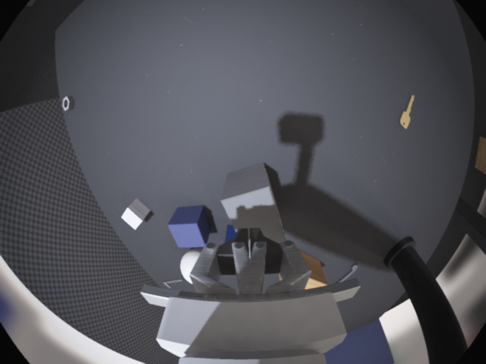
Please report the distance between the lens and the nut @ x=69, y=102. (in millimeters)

139 mm

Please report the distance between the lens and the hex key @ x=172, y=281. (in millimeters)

295 mm

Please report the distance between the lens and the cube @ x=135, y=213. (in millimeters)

194 mm

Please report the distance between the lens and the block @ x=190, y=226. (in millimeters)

180 mm

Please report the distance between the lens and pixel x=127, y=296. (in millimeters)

492 mm

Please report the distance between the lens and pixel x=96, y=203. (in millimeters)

486 mm

